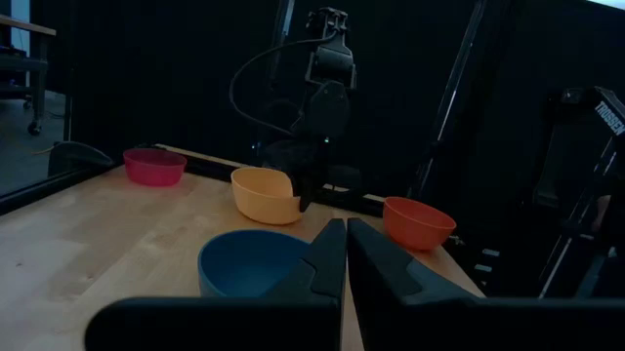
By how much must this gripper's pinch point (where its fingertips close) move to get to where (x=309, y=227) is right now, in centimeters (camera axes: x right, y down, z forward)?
(-2.1, 7.6, 50.3)

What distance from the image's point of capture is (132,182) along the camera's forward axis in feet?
1.991

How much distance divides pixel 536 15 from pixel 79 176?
127.8 cm

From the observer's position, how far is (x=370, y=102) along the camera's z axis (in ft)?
4.641

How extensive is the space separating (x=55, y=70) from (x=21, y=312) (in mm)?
3670

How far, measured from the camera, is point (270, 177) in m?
0.671

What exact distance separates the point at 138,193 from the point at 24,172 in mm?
2311

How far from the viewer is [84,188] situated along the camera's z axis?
531 millimetres

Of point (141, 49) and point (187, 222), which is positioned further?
point (141, 49)

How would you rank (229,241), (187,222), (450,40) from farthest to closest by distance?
(450,40)
(187,222)
(229,241)

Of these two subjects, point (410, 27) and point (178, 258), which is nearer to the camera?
point (178, 258)

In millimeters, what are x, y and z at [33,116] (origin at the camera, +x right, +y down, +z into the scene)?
(-2701, -597, 3004)

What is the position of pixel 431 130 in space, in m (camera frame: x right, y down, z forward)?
(0.548, -0.229, 1.488)

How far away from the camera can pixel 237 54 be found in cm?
124.8

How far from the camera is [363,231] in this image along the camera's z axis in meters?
0.092

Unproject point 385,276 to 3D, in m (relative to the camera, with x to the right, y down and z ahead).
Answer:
(0.015, 0.020, 0.066)

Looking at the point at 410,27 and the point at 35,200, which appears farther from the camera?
the point at 410,27

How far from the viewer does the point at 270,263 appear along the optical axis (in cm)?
38.9

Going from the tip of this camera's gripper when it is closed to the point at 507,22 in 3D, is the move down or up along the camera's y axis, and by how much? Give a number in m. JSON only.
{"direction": "up", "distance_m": 0.475}

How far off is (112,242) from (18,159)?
8.917 ft

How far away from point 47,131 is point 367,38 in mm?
3276

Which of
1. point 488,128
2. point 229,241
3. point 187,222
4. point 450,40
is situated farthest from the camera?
point 450,40

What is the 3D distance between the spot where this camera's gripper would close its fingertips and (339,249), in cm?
3.1

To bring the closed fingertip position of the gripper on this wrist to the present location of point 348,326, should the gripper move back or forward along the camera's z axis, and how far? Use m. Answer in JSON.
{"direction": "forward", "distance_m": 0.271}

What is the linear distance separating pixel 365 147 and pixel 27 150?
2723mm

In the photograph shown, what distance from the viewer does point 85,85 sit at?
1.255 meters

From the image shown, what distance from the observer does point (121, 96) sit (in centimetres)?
126.7
